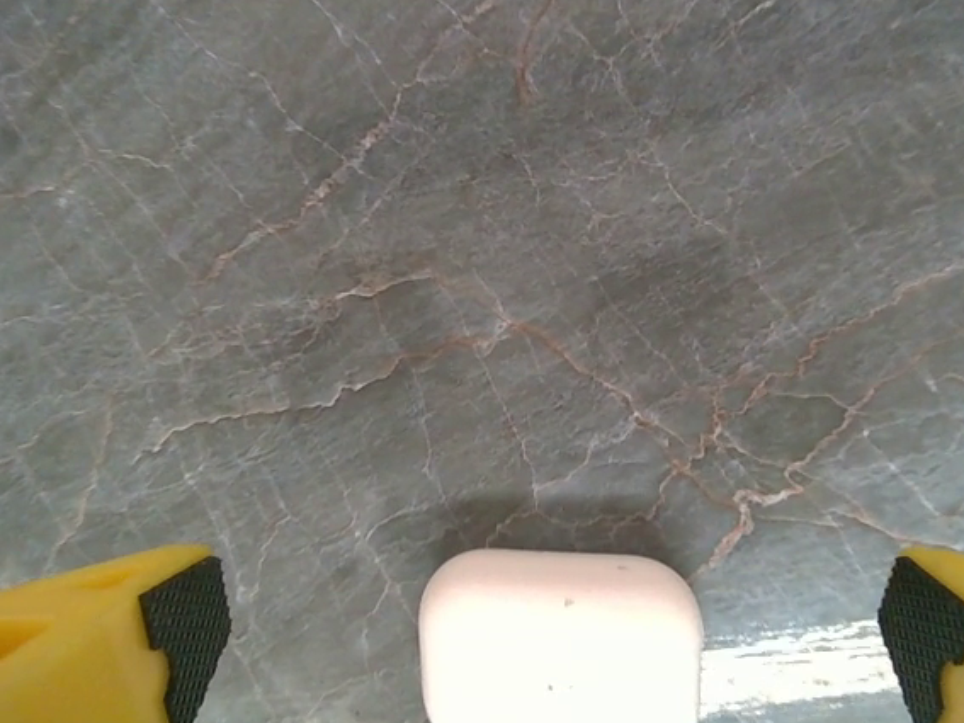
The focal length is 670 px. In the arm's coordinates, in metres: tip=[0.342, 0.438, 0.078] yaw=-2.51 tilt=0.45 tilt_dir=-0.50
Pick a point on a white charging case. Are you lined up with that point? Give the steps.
White charging case: at (546, 647)
Where the gripper would land: (603, 473)
Offset right in the picture ≈ -0.008 m
Offset up in the picture ≈ -0.030 m
Picture right, in the arm's axes = (cos(yaw), sin(yaw)) = (cos(-2.51), sin(-2.51)) = (-0.807, -0.590)
Picture up, in the arm's axes = (-sin(yaw), cos(yaw)) = (0.590, -0.807)
Move = offset right * picture right + offset up * picture up = -0.008 * (-0.807, -0.590) + (-0.030) * (0.590, -0.807) = (-0.011, 0.029) m
Goal = tip + move = (0.342, 0.438) + (-0.011, 0.029) = (0.331, 0.467) m
Length of the move = sqrt((-0.011)^2 + 0.029^2) = 0.031 m
Lined up (within 0.02 m)? 0.031 >= 0.02, so no
